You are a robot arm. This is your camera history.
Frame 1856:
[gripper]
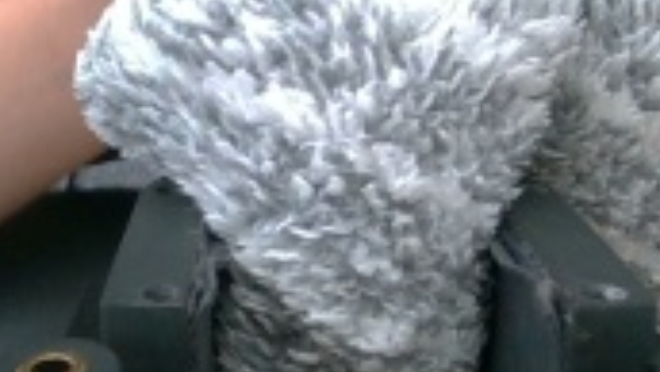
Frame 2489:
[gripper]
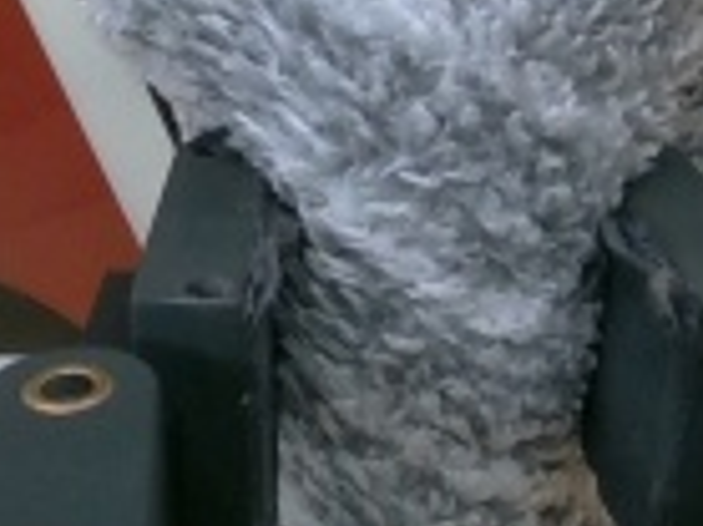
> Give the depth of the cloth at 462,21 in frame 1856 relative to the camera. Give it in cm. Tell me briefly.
Close to 8.0 centimeters.
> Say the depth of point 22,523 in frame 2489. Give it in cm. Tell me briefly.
Maybe 6.0 centimeters.
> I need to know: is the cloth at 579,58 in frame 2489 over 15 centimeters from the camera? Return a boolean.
false
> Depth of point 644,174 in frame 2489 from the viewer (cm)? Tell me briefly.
8.8 centimeters from the camera.
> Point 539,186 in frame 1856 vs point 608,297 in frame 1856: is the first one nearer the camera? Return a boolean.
false
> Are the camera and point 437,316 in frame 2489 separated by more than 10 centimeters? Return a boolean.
false
